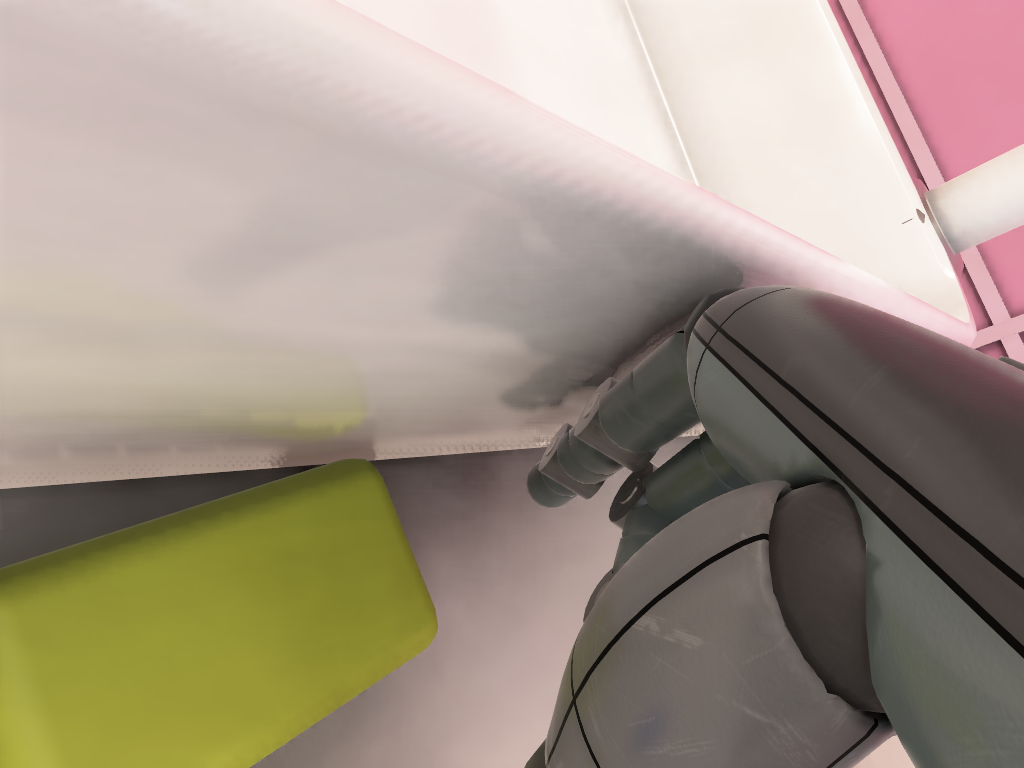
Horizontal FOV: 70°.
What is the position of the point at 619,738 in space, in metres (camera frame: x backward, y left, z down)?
(-0.092, -0.013, 0.044)

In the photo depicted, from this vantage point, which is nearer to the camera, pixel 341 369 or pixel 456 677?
pixel 341 369

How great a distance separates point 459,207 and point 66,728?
0.104 m

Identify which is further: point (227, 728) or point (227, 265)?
point (227, 728)

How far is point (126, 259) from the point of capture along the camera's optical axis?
79 mm

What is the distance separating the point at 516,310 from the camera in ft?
0.420

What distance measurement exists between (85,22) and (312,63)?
0.059 feet

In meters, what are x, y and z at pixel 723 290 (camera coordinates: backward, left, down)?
(-0.147, -0.042, -0.019)

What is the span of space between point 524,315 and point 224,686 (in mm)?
89

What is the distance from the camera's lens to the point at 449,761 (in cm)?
20.2

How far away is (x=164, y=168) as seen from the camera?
0.067 m

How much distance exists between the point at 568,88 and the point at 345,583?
310 mm

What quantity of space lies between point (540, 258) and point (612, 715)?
0.063 m

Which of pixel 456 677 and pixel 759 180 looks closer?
pixel 456 677

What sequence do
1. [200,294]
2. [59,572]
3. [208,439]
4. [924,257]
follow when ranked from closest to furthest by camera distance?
1. [200,294]
2. [59,572]
3. [208,439]
4. [924,257]

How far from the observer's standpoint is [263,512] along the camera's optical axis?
0.517 feet

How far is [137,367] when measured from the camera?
0.107m

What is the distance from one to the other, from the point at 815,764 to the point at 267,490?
0.121 metres

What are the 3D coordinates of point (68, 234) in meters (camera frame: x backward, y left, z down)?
(-0.072, 0.043, -0.015)

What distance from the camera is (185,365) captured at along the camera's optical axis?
111mm

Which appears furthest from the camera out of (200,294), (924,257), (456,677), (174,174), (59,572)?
(924,257)

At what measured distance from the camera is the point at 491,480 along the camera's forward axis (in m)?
0.257

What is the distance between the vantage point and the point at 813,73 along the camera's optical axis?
0.434m
